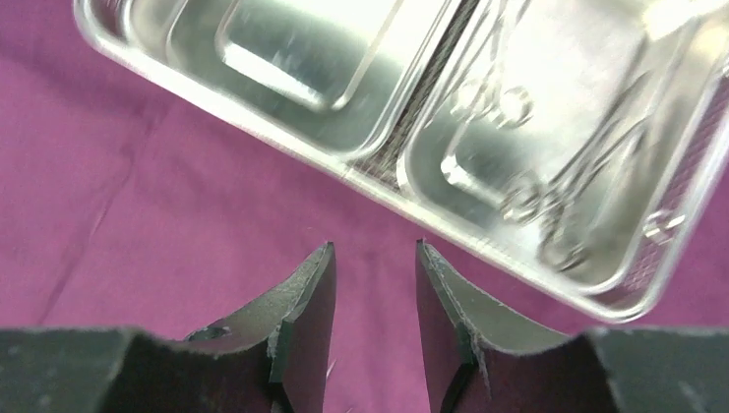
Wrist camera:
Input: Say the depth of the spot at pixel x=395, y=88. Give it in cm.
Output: 28 cm
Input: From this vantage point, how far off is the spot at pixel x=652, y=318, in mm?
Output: 306 mm
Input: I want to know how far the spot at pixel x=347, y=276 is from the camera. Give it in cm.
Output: 29 cm
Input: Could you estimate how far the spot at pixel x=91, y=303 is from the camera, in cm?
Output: 27 cm
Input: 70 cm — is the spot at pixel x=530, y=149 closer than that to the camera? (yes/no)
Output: yes
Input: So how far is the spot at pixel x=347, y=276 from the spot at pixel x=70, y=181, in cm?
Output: 19 cm
